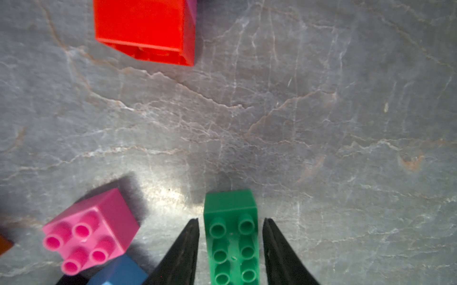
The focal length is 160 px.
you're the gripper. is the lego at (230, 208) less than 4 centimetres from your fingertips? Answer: Yes.
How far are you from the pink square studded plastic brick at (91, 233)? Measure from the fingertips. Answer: 7.4 centimetres.
